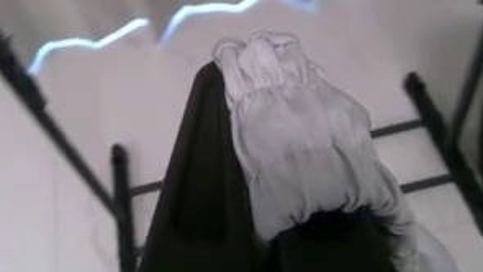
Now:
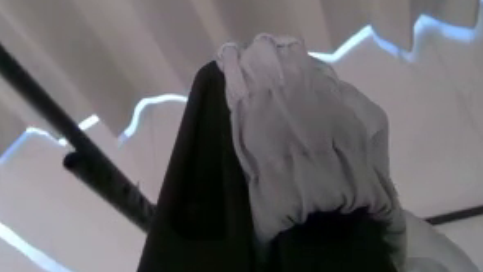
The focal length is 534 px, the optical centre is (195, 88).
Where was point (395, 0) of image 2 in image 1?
out of view
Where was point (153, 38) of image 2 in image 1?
out of view
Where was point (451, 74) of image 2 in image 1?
[344, 24]
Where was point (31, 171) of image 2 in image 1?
out of view
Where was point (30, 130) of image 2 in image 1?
out of view
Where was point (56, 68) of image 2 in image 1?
out of view
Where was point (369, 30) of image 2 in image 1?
out of view
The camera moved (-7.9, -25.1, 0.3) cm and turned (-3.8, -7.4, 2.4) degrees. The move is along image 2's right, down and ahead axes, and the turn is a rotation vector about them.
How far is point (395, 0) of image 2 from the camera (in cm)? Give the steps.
Match in image 1: out of view, so can't triangulate
Depth ~ 131.6 cm
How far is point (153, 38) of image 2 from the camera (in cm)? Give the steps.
Match in image 1: out of view, so can't triangulate
Depth ~ 135.0 cm
